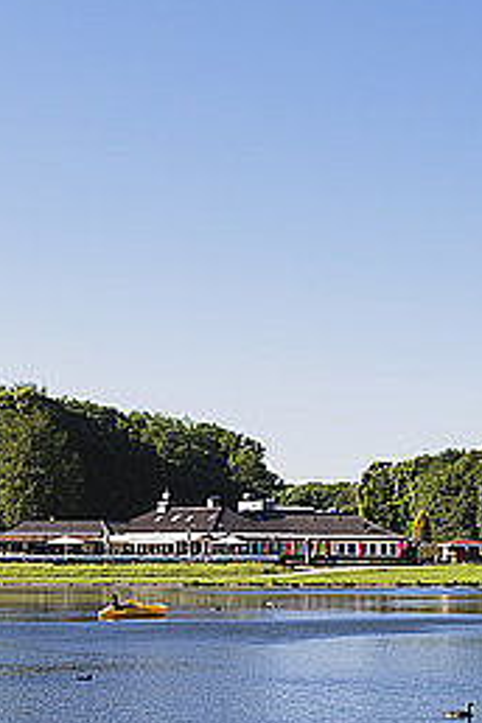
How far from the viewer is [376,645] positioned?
76.8m

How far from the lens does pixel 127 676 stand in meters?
59.7

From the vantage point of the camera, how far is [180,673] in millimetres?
61447

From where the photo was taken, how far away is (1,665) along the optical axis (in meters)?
64.9

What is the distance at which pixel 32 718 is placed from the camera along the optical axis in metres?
44.8

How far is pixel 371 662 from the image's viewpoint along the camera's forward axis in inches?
2627

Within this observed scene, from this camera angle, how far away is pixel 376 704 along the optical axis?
49210 mm

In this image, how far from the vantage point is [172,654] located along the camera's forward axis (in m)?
72.6
